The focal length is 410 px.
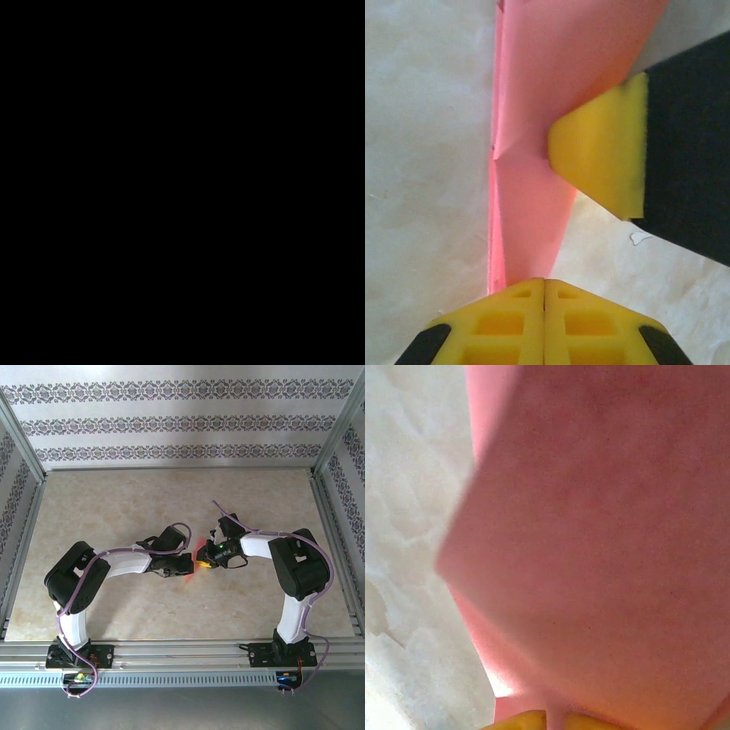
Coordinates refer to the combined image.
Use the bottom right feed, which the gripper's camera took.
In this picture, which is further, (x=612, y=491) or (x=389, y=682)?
(x=389, y=682)

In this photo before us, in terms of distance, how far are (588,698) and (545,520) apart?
0.122 feet

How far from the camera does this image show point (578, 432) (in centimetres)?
6.3

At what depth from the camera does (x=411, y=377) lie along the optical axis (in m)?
0.09

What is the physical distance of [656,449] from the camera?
0.183 ft

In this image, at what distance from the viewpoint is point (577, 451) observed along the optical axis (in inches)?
2.55

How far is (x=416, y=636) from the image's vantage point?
5.47 inches

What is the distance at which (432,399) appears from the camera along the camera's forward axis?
0.09 metres

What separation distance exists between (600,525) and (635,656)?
0.02 m

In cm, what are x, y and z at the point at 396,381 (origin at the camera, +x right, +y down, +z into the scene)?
(-3.2, -3.6, 9.2)

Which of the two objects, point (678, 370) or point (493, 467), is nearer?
point (678, 370)

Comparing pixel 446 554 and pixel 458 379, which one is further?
pixel 446 554

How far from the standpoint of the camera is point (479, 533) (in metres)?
0.09

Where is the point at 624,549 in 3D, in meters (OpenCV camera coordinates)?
(0.012, 0.000, 0.064)

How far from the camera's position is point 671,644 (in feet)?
0.21

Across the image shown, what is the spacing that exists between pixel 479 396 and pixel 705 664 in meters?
0.06

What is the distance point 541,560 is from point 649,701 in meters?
0.03

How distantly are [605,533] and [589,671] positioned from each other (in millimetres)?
30

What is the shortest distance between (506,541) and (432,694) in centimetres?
9.1

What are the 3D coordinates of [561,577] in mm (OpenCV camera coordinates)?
(3, 6, 77)

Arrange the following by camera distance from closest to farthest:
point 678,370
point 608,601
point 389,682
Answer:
point 678,370, point 608,601, point 389,682

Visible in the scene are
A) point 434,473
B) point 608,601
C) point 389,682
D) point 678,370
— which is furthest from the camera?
point 389,682

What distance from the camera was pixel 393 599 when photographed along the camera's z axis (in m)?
0.14
